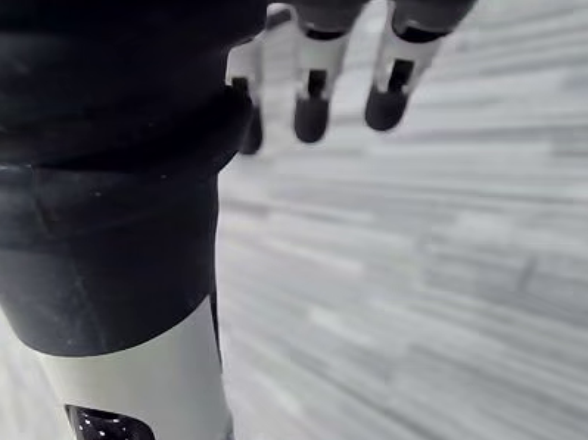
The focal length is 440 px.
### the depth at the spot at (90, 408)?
Roughly 11.6 centimetres.

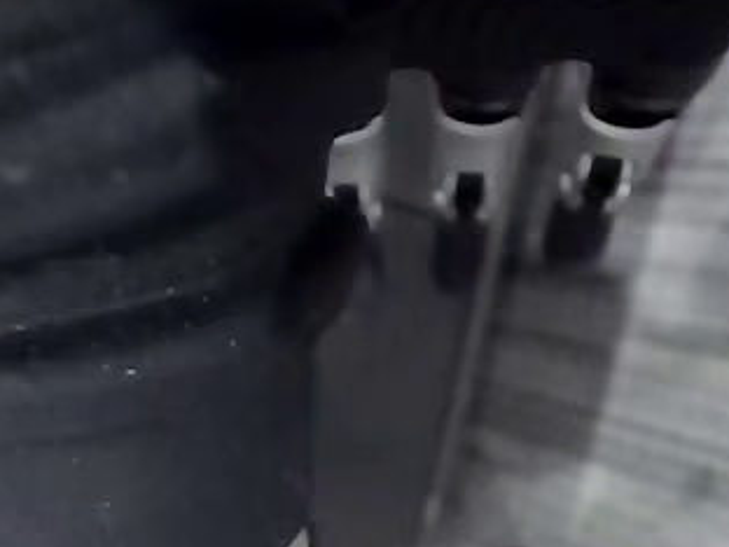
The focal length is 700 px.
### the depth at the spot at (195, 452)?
Roughly 6.0 centimetres.

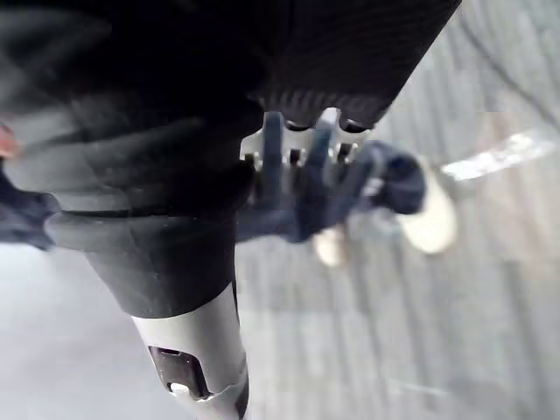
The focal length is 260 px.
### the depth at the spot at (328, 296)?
Roughly 74.9 centimetres.

